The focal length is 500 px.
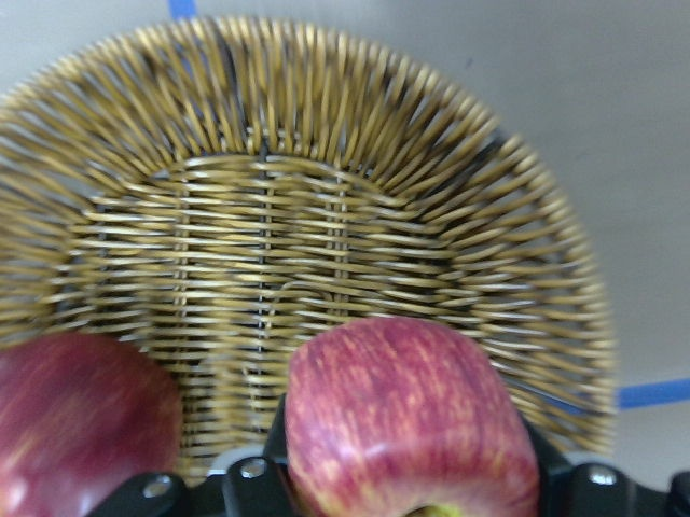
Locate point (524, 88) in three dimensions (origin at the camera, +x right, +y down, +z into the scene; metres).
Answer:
(0.066, -0.066, 0.195)

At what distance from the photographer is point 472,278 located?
0.20 meters

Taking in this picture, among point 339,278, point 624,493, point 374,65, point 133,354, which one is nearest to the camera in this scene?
point 624,493

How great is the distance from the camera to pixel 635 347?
214mm

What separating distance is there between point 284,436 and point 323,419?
15 millimetres

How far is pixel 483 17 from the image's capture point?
19.0 centimetres

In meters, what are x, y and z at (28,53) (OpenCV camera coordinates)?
(-0.129, -0.081, 0.199)

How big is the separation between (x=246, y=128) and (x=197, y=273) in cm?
6.3

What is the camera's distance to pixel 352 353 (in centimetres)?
11.9

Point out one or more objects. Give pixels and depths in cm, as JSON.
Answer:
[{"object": "apple", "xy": [410, 421], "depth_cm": 10.6}]

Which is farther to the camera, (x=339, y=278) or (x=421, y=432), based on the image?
(x=339, y=278)

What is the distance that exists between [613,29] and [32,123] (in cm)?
21.4

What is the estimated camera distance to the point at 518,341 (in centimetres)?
19.8

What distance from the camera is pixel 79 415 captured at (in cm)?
15.8

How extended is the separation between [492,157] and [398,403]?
96mm

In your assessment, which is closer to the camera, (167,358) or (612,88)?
(612,88)

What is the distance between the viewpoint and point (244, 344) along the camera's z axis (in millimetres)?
215

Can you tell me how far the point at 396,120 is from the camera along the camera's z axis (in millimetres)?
175
